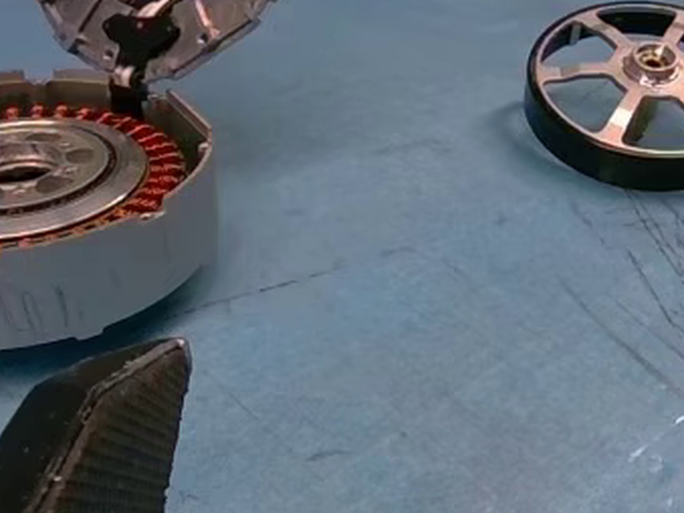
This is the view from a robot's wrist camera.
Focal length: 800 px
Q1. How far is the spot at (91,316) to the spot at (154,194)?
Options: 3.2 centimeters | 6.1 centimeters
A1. 3.2 centimeters

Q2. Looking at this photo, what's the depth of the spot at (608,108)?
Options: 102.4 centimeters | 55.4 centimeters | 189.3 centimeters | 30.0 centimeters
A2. 30.0 centimeters

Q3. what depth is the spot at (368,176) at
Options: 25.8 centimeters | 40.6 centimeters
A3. 25.8 centimeters

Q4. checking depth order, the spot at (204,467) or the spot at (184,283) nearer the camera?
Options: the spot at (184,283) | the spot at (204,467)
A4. the spot at (204,467)

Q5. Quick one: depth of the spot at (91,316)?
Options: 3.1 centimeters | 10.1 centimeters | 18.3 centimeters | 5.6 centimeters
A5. 18.3 centimeters

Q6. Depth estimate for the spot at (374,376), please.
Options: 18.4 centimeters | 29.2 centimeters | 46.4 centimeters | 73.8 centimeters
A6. 18.4 centimeters

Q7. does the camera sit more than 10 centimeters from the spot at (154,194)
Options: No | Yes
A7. Yes

